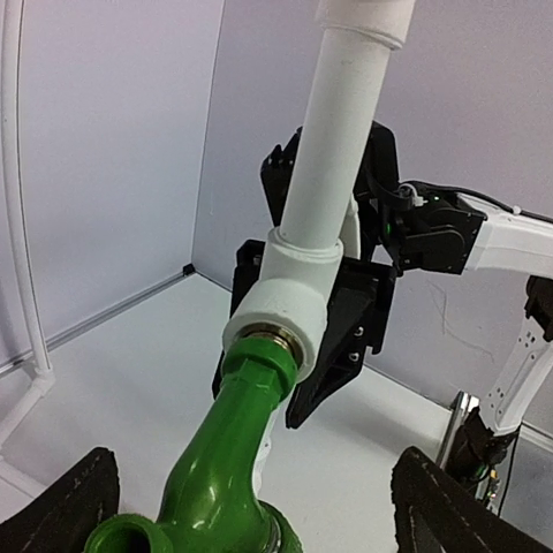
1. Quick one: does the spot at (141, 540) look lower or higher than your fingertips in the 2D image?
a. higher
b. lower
b
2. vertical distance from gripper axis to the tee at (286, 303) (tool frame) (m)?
0.011 metres up
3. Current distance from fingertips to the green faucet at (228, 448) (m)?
0.013 metres
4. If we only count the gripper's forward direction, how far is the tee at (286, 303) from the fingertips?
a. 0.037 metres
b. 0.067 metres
b
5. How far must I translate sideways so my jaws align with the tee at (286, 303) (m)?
0.010 metres right
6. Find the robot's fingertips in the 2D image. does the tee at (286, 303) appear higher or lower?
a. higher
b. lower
a
